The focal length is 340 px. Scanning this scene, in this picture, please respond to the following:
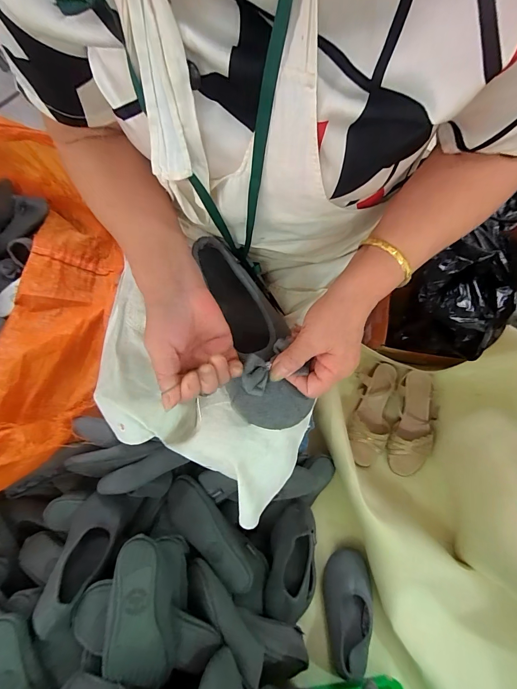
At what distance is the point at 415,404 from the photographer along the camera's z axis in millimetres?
788

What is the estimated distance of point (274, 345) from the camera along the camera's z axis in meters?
0.344

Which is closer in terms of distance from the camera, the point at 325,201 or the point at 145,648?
the point at 325,201

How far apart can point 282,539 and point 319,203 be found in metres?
0.657

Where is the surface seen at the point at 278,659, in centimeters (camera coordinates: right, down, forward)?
(3.6, 58.1, 62.1)

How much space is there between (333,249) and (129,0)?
287 millimetres

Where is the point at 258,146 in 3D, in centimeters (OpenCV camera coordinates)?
(0.0, -13.8, 23.5)

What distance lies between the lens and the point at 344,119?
199mm

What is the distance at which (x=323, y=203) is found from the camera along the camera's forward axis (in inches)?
10.96

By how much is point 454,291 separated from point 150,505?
73.7 cm

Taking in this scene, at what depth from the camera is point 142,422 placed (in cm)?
38.2

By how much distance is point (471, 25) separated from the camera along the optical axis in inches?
6.40

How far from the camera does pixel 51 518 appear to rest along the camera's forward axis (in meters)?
0.675

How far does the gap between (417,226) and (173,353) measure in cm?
24.7

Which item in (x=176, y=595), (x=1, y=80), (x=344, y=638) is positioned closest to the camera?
(x=176, y=595)

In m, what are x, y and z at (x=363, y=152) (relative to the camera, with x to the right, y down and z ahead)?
(0.070, -0.128, 0.225)

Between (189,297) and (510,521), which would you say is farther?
(510,521)

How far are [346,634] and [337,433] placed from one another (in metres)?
0.415

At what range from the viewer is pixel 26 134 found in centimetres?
82.0

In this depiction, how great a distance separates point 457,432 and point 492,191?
594 millimetres

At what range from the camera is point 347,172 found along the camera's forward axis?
0.785 feet

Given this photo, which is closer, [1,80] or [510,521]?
[510,521]

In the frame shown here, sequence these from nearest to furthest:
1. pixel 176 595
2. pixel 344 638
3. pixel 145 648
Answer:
1. pixel 145 648
2. pixel 176 595
3. pixel 344 638
